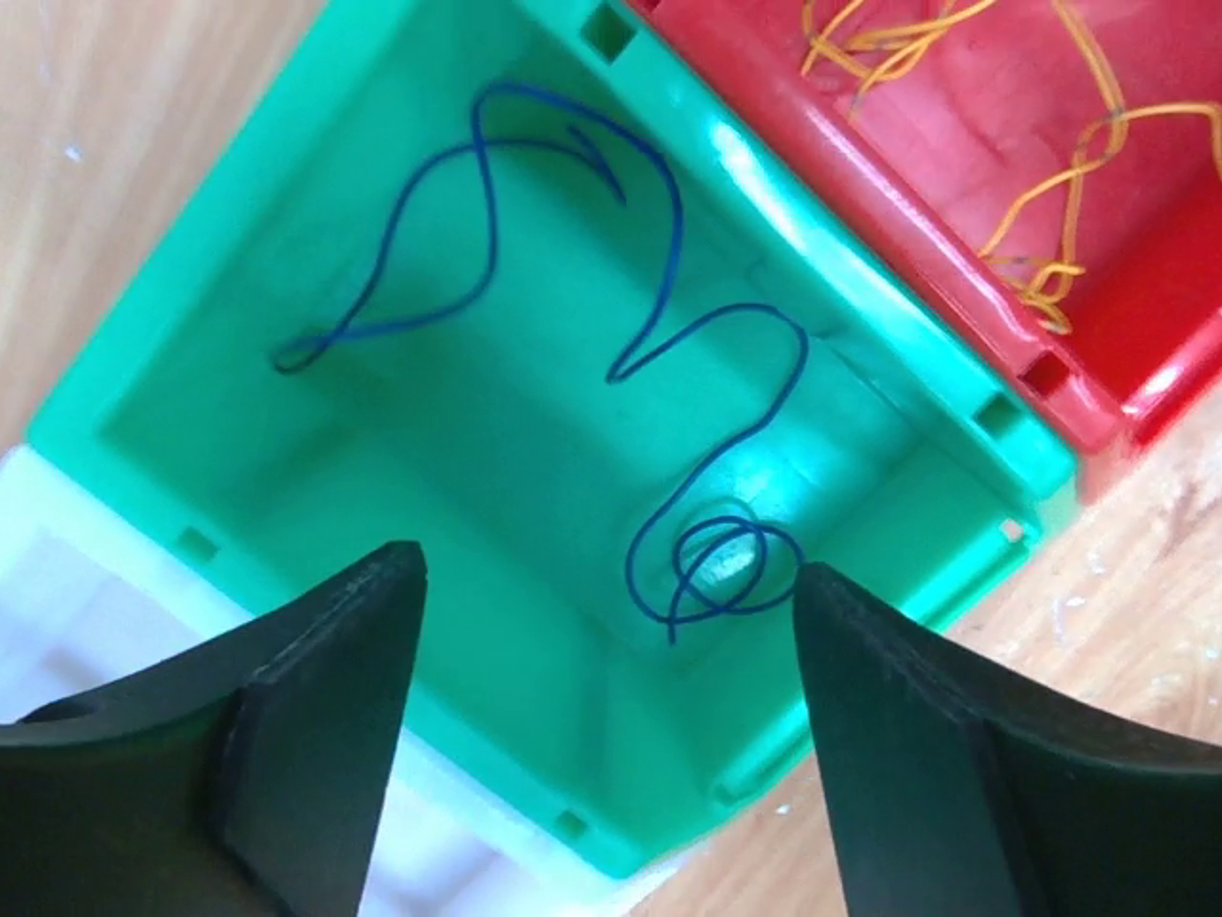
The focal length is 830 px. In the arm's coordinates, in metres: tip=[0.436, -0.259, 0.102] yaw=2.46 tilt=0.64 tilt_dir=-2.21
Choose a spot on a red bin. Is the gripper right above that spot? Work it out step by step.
Red bin: at (919, 153)
Where the gripper would land: (620, 472)
Error right in the image ≈ 0.070 m
Error up in the image ≈ 0.080 m
Image right, in the arm's axes = (cos(yaw), sin(yaw)) = (cos(2.46), sin(2.46)) = (-0.777, 0.630)
Image up, in the arm's axes = (-sin(yaw), cos(yaw)) = (-0.630, -0.777)
Move = error right × image right + error up × image up = 0.070 × (-0.777, 0.630) + 0.080 × (-0.630, -0.777) = (-0.105, -0.018) m
Goal = tip + move = (0.436, -0.259) + (-0.105, -0.018) = (0.331, -0.277) m
Length of the move = √((-0.105)² + (-0.018)²) = 0.107 m
Lined up (within 0.02 m)? 0.107 ≥ 0.02, so no
